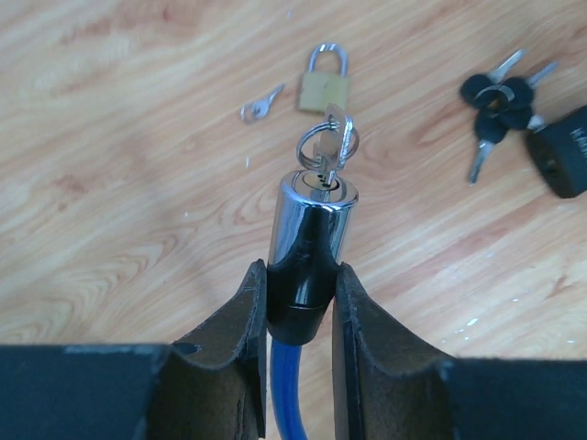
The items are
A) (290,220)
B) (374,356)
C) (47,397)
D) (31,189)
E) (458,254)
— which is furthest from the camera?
(31,189)

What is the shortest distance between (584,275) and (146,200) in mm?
356

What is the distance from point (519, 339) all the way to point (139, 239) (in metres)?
0.313

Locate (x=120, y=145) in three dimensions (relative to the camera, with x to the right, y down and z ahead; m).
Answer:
(-0.141, -0.061, 0.329)

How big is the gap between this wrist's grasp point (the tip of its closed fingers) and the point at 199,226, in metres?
0.191

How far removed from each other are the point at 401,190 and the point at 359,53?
116 mm

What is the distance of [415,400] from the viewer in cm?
4.8

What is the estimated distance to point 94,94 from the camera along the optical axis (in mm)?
332

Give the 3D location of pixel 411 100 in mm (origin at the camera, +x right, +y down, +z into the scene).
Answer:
(95, -96, 317)

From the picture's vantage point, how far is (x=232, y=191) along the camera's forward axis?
0.322 metres

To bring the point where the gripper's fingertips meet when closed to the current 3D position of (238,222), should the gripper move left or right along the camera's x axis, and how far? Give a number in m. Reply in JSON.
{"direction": "left", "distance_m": 0.049}

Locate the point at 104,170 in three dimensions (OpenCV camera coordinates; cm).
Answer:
(-15.4, -4.0, 32.8)

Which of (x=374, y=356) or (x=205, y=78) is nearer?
(x=374, y=356)

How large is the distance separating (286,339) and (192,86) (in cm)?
25.3

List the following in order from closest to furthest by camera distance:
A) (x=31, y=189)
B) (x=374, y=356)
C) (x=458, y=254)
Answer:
(x=374, y=356) < (x=458, y=254) < (x=31, y=189)

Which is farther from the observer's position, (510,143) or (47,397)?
(510,143)

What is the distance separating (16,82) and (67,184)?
97mm

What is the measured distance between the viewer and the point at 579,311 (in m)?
0.302

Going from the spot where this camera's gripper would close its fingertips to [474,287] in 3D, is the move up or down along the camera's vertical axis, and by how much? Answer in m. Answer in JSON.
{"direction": "down", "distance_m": 0.035}

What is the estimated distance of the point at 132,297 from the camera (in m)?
0.323

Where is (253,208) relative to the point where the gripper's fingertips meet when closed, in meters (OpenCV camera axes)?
(-0.036, -0.028, 0.171)

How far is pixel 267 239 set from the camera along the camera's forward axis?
0.318 metres

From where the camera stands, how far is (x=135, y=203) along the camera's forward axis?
326mm

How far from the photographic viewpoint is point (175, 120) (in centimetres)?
32.7

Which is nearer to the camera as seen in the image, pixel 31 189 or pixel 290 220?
pixel 290 220

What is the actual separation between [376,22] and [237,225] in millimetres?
201

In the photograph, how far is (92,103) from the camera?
0.331 meters
